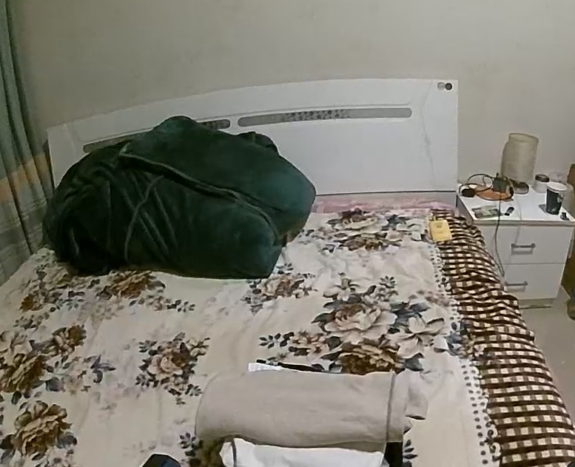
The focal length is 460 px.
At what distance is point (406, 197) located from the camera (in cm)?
186.5

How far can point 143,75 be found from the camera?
1.906m

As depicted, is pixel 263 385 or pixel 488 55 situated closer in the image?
pixel 263 385

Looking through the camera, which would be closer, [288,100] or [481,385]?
[481,385]

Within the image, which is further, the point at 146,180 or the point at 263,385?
the point at 146,180

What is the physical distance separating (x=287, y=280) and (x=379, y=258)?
296mm

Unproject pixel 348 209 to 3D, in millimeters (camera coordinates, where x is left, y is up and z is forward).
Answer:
(-237, 94, 1763)

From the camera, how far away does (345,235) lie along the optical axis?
5.129 ft

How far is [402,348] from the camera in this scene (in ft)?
3.272

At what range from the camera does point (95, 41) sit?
6.046 ft

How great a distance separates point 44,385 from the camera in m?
1.005

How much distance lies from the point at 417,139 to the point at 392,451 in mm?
1477

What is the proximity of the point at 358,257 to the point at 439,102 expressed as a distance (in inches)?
33.31

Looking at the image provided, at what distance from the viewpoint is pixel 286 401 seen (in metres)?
0.674

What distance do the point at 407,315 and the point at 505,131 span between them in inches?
47.04

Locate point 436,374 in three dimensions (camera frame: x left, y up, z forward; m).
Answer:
(-0.320, -0.300, 0.901)

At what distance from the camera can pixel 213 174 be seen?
1543 millimetres

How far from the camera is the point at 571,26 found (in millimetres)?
1565

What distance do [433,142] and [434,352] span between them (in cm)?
114.5

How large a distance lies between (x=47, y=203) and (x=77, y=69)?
65.6 cm

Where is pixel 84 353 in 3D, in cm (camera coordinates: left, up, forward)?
(56.0, -29.1, 110.9)
